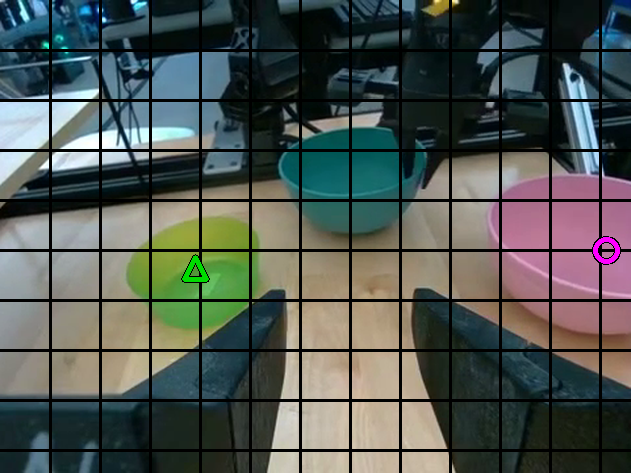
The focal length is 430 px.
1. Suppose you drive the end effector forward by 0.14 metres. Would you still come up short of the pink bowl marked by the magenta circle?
yes
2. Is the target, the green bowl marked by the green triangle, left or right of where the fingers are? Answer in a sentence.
The side of the gripper that the green bowl marked by the green triangle is on is the left.
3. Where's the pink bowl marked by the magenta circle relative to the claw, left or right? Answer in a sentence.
Aligning the TCP with the pink bowl marked by the magenta circle requires a shift to the right.
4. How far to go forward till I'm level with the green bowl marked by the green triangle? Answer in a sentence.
Projected onto the approach axis, the distance from the fingertips to the green bowl marked by the green triangle comes to 0.295 metres.
